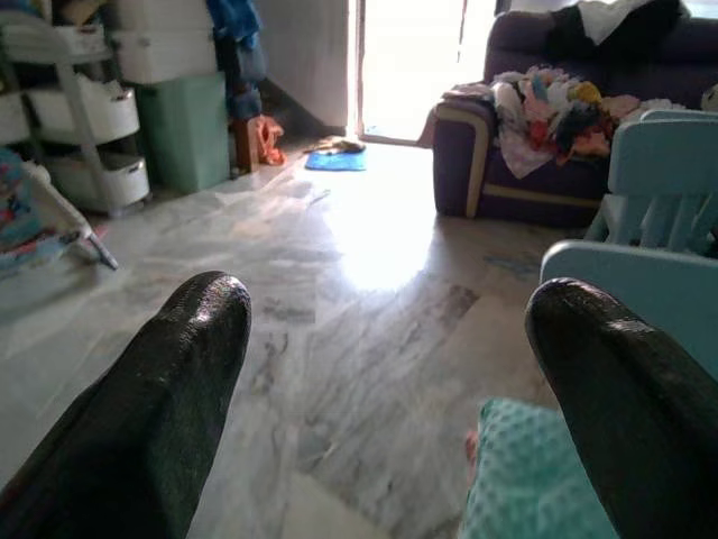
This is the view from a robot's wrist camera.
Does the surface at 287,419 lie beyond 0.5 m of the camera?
yes
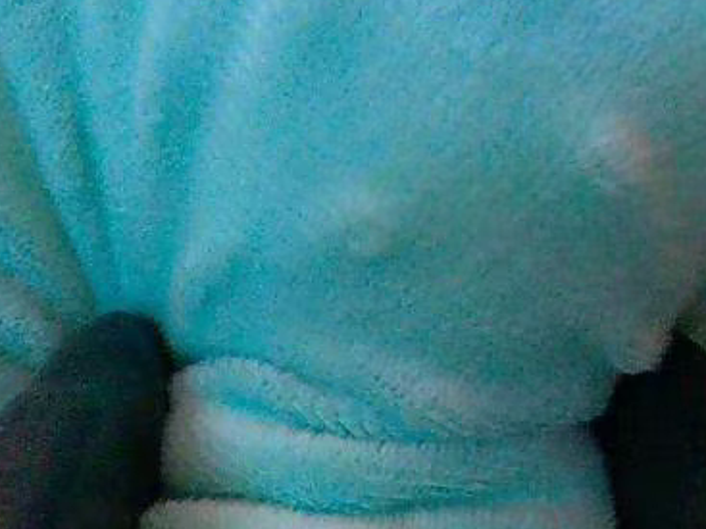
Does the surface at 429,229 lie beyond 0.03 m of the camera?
yes
